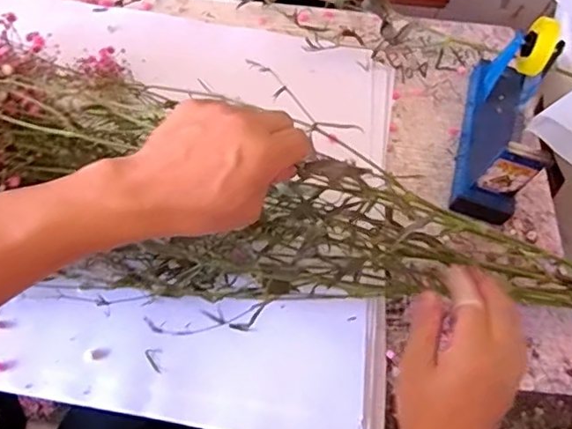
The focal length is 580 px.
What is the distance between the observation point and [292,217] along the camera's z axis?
1.724 feet

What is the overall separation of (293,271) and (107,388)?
7.89 inches

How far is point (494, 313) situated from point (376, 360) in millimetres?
145

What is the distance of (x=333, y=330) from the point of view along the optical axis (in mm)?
571

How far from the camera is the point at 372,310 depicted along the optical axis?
0.583 meters

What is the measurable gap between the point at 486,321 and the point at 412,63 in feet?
1.348

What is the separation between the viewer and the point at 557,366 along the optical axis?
23.84 inches

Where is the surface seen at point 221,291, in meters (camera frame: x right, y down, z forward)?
(-0.060, 0.069, 0.520)

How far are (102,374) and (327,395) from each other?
0.208m

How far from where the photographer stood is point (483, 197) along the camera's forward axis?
636mm

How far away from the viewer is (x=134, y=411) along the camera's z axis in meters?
0.514

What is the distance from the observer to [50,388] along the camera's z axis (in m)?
0.512

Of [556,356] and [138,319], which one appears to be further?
[556,356]

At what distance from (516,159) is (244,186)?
1.081ft

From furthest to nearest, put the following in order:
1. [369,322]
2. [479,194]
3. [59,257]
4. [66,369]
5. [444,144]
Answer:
[444,144]
[479,194]
[369,322]
[66,369]
[59,257]

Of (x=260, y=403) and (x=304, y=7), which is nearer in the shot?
(x=260, y=403)

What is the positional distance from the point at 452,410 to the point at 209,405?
0.714ft

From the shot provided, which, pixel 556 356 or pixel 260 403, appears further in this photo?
pixel 556 356

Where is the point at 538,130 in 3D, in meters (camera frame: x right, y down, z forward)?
(0.283, -0.096, 0.689)

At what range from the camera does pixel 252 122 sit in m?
0.369

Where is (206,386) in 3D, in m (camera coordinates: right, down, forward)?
(-0.075, 0.158, 0.535)

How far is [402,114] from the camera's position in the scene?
0.713 meters

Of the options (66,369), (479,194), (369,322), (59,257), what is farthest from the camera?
(479,194)
